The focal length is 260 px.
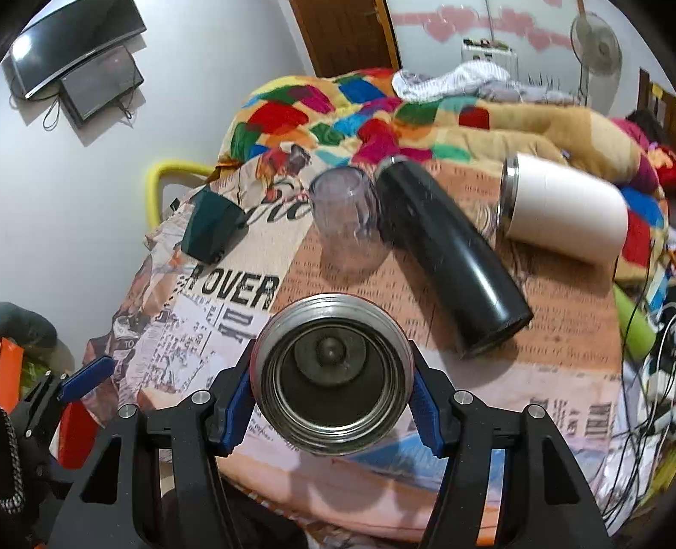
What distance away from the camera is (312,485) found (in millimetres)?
160

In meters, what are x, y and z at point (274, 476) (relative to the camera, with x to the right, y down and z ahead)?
(-0.052, 0.169, 0.169)

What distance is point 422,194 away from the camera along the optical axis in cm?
21.5

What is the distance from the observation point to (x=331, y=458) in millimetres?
171

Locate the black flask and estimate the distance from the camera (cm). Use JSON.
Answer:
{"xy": [448, 258], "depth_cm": 17.8}

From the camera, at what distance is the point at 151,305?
431 millimetres

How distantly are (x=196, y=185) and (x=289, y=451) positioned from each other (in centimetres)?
156.0

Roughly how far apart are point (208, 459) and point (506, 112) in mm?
740

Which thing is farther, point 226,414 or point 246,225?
point 246,225

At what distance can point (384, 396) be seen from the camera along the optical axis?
0.092 meters

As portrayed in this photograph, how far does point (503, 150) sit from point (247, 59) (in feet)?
6.607

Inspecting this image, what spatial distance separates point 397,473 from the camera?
0.152m

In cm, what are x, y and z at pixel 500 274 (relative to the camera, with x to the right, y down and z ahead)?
(11.1, 0.0, 15.7)

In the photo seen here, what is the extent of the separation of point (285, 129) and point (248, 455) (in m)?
0.697

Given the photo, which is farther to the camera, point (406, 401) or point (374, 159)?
point (374, 159)

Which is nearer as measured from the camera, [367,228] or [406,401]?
[406,401]

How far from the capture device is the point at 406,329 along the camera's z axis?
21.7 cm

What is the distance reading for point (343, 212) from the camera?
21.6cm
